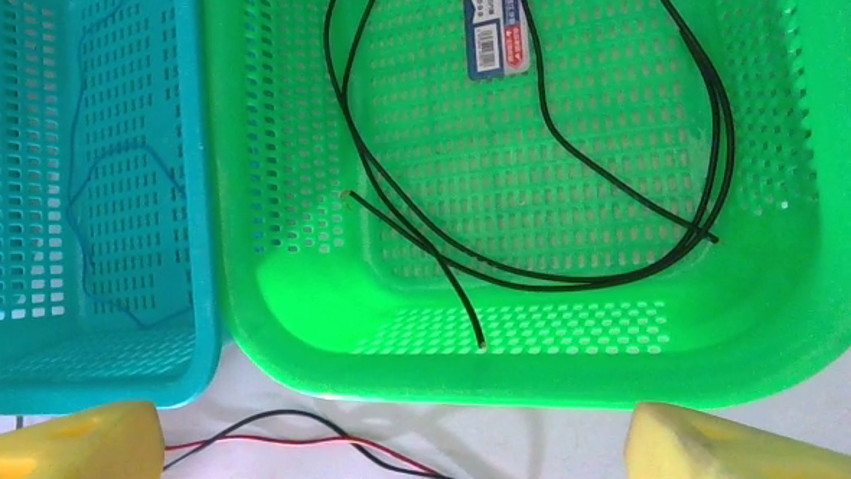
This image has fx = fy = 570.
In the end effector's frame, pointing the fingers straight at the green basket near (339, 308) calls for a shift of 1 in left and 4 in down.
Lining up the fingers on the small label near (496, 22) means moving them 2 in right and 1 in up.
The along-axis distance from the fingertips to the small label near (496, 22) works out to 10 in.
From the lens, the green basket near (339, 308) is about 12 in away.
